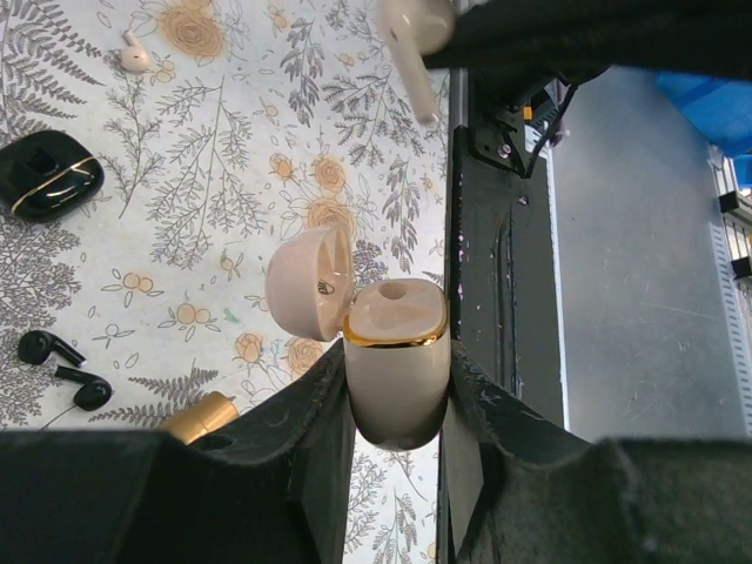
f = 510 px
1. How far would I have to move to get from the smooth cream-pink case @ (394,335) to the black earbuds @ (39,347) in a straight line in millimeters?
249 mm
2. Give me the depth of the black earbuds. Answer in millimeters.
260 mm
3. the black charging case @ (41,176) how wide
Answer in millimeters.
51 mm
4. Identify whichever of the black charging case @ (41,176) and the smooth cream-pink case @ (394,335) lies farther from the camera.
The black charging case
